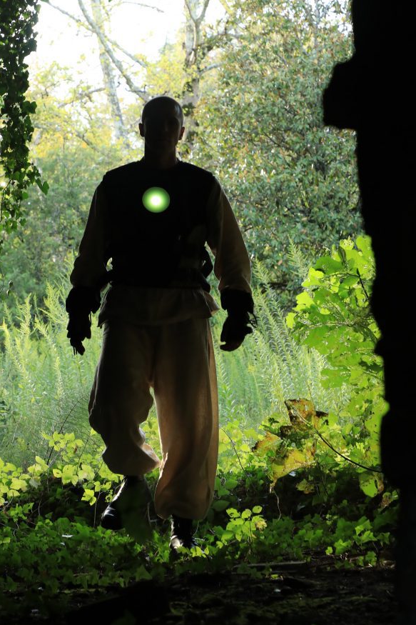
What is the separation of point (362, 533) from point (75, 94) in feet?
65.4

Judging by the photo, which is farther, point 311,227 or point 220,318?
point 311,227

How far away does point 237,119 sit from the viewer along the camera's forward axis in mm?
13114

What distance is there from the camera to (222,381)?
7296 mm

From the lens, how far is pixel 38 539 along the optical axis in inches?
173

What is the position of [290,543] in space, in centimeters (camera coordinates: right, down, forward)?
(37, 104, 406)

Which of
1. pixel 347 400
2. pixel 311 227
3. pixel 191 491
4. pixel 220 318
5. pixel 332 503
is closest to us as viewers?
pixel 191 491

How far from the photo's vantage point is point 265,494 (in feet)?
18.8

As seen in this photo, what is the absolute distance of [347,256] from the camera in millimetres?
4402

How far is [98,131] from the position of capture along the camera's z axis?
2215 cm

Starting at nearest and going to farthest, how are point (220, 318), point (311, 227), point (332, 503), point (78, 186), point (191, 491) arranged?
point (191, 491)
point (332, 503)
point (220, 318)
point (311, 227)
point (78, 186)

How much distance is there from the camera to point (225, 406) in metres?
7.09

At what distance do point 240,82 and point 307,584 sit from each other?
11.1m

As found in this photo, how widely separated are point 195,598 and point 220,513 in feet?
9.23

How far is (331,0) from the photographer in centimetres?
1395

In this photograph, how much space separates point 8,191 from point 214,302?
211 centimetres

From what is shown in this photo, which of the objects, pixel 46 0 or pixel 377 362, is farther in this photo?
pixel 46 0

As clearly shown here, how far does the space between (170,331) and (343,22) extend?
1080 centimetres

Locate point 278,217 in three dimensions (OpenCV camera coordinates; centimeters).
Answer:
(100, -135, 1250)

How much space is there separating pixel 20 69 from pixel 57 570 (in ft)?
11.2

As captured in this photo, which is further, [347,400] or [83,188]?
[83,188]

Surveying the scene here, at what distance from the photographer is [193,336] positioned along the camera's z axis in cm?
421

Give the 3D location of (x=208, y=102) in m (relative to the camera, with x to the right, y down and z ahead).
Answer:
(0.00, -3.35, 13.92)
